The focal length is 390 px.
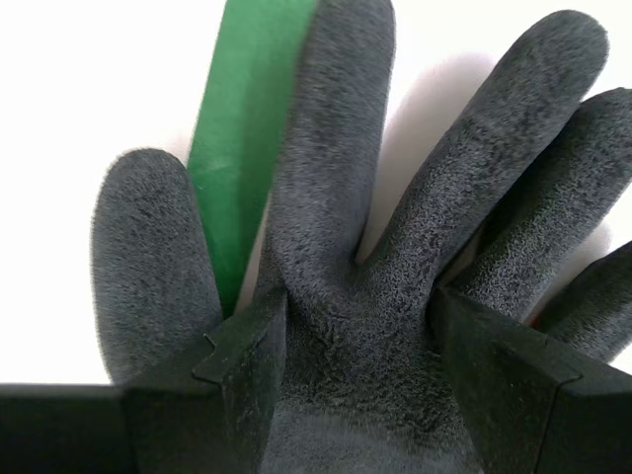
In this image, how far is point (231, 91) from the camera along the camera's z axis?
101mm

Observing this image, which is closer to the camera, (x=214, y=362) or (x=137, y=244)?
(x=214, y=362)

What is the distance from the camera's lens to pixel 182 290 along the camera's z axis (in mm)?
96

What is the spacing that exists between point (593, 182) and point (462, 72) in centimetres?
4.2

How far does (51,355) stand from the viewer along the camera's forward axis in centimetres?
12.7

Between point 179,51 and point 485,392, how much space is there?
0.107 meters

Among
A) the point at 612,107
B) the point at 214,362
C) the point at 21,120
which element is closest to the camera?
the point at 214,362

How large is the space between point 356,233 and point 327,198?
0.052 ft

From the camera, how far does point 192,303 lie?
3.87 inches

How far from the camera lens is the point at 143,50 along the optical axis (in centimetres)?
9.8

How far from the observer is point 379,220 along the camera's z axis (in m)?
0.113

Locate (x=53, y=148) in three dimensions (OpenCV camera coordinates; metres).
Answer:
(-0.073, -0.025, 0.107)

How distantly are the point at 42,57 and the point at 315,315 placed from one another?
97mm

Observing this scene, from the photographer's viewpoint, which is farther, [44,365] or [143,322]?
[44,365]

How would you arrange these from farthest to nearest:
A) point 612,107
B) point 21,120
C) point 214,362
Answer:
point 21,120 > point 612,107 > point 214,362

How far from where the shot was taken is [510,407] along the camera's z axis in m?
0.068

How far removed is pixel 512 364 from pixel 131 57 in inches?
4.41

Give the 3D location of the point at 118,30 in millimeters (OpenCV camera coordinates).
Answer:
(-51, -53, 97)

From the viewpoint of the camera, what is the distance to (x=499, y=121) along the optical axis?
8.0cm

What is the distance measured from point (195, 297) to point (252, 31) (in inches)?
2.73

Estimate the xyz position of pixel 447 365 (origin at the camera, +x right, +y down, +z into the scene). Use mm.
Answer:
(32, 31, 93)

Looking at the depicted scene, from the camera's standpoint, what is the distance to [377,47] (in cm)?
8.5
